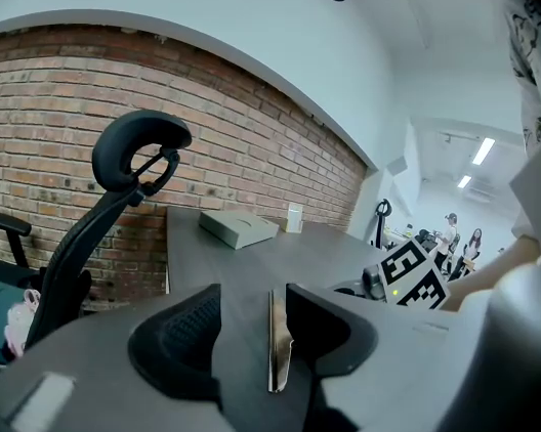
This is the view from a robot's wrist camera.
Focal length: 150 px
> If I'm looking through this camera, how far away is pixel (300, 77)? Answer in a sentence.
The estimated depth of pixel (300, 77) from the camera is 22.3 inches.
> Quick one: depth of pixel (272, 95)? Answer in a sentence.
Relative to the camera, pixel (272, 95) sits at a depth of 25.9 inches.
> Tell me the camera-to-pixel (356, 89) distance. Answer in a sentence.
From where the picture was taken, pixel (356, 89) is about 32.4 inches away.
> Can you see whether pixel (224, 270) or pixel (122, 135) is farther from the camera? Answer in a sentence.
Depth comparison of pixel (224, 270) and pixel (122, 135): the farther is pixel (224, 270).
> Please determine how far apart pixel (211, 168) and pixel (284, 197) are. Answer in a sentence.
The straight-line distance between pixel (211, 168) and pixel (284, 197) is 18.3 inches.
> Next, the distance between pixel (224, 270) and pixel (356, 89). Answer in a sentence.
Between pixel (224, 270) and pixel (356, 89), the distance is 51.3 inches.
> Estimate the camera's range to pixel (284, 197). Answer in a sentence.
The z-distance from the camera to pixel (284, 197) is 36.5 inches.
